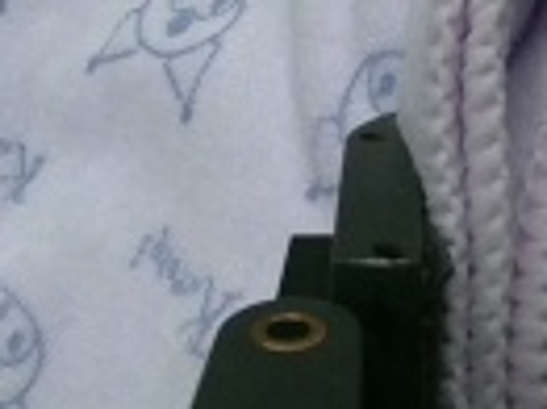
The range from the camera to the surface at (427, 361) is 8 centimetres.
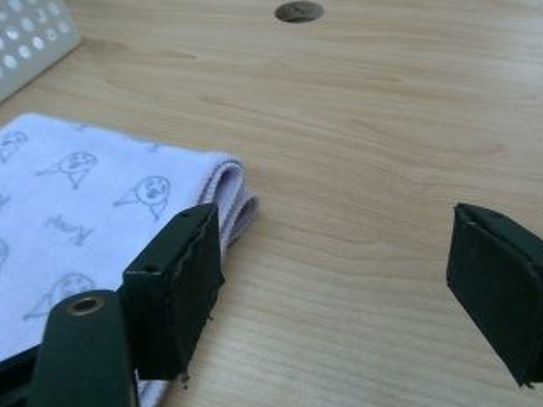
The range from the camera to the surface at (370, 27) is 33 centimetres.
